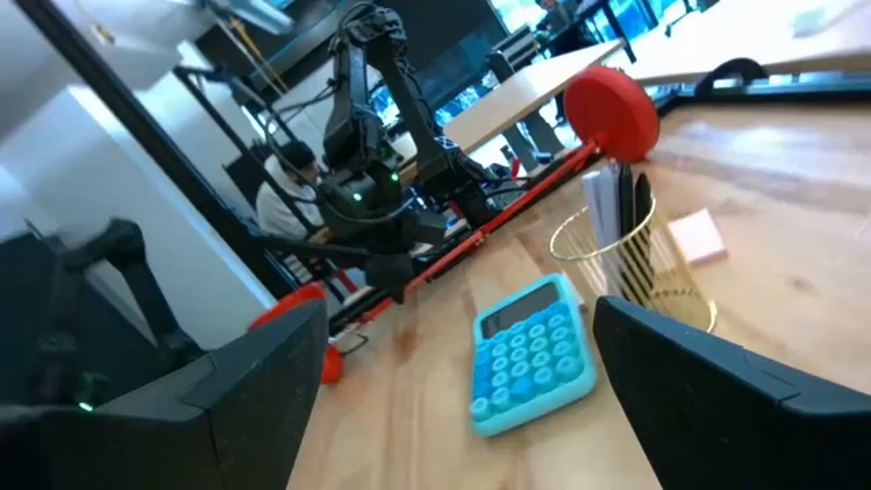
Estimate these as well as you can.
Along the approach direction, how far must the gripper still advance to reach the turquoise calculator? 22 cm.
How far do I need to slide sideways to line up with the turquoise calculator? Right 7 cm.
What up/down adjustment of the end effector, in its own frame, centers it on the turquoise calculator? Down 16 cm.
